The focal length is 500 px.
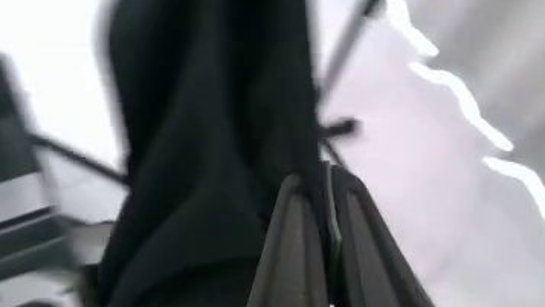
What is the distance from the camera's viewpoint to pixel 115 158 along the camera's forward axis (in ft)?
3.844

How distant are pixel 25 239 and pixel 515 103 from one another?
1491 millimetres

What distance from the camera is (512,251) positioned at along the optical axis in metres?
1.381

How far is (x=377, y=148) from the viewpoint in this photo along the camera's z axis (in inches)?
57.86

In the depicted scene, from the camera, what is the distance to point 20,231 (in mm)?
539

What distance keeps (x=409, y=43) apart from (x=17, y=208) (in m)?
1.546

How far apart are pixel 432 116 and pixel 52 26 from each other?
1161 mm

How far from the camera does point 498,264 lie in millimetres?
1342

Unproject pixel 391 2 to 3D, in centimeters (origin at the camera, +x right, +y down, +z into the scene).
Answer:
(44.7, -56.6, 189.8)

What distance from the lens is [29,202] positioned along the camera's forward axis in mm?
552

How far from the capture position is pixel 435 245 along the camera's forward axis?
1.325 m

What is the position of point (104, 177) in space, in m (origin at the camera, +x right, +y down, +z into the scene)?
(-0.387, 0.057, 1.136)

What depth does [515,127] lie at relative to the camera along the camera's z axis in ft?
5.202

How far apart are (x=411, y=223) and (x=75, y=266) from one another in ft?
3.282

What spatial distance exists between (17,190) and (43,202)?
30 millimetres

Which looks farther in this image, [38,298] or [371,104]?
[371,104]

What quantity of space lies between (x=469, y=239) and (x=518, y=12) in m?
0.704

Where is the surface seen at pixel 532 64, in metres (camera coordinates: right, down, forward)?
(0.783, -0.266, 1.496)

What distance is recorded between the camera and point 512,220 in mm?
1448
